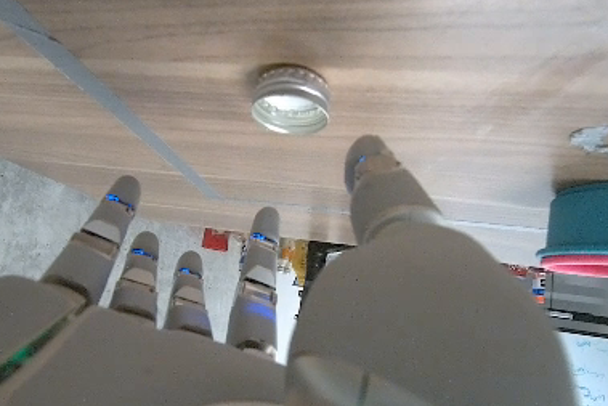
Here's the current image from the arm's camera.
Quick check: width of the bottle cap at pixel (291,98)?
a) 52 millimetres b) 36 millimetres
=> b)
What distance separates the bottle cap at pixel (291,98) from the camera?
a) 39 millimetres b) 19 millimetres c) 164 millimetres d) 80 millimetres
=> c)
